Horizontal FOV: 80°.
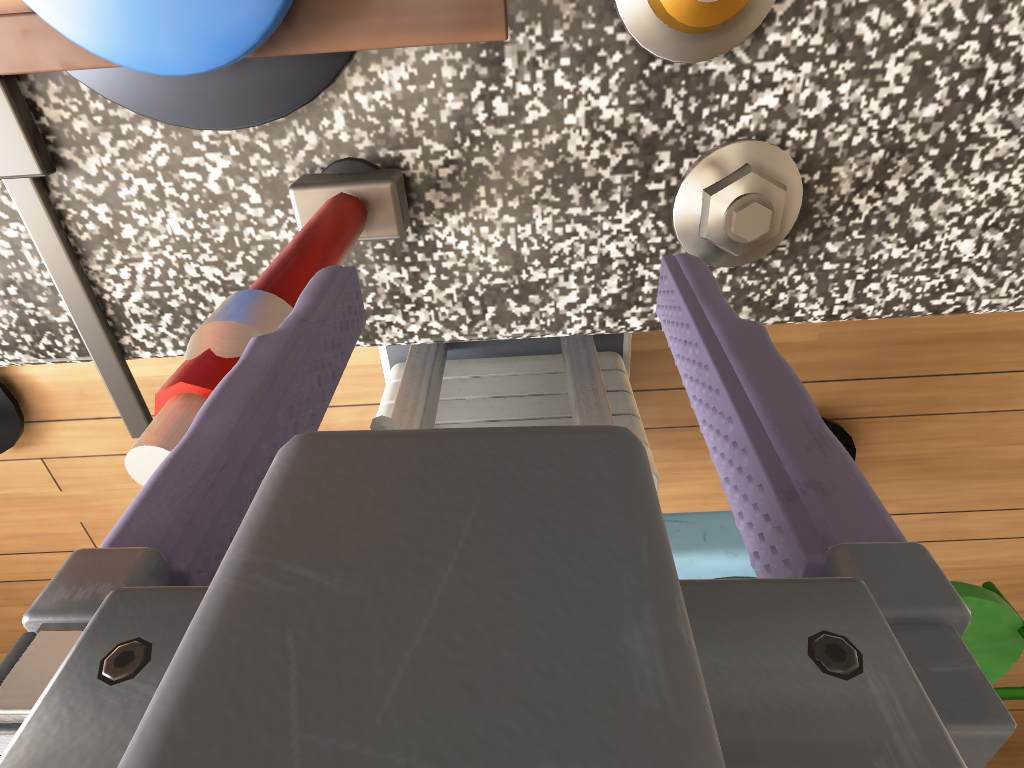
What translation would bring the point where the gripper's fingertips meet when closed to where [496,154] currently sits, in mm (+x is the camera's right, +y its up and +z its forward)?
(-9, 126, 235)

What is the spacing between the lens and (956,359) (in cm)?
160.8

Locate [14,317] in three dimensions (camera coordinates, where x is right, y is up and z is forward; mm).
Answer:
(-381, 51, 465)

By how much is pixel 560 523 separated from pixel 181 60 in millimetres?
387

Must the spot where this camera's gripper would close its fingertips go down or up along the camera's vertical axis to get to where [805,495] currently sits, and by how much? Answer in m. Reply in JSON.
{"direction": "down", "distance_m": 0.042}

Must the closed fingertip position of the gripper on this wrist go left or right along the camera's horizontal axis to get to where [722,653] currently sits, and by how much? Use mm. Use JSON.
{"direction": "right", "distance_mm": 21}

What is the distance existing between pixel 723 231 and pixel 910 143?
13.4 centimetres

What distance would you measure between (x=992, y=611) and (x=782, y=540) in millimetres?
1430

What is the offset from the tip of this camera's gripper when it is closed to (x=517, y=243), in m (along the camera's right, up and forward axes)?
(0.005, 0.074, 0.268)

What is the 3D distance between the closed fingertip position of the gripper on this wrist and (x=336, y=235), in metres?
0.197

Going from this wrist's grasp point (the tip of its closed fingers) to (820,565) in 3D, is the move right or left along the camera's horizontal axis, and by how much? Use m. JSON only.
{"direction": "right", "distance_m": 0.041}

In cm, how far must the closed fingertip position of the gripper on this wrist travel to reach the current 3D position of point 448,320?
30.6

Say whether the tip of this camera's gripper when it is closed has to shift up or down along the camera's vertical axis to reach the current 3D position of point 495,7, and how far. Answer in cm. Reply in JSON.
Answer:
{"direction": "up", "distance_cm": 18.3}

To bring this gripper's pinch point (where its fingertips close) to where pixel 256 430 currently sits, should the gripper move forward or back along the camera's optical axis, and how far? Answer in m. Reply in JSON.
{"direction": "back", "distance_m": 0.061}

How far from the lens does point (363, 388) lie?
165.3cm

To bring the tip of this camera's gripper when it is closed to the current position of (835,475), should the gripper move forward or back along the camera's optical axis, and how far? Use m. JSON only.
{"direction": "back", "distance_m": 0.078}

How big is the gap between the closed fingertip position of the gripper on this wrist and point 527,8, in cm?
27.3

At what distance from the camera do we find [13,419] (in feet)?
5.412

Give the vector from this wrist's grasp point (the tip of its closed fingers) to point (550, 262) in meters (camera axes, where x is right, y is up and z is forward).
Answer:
(0.029, 0.062, 0.276)

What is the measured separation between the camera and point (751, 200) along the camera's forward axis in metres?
0.387
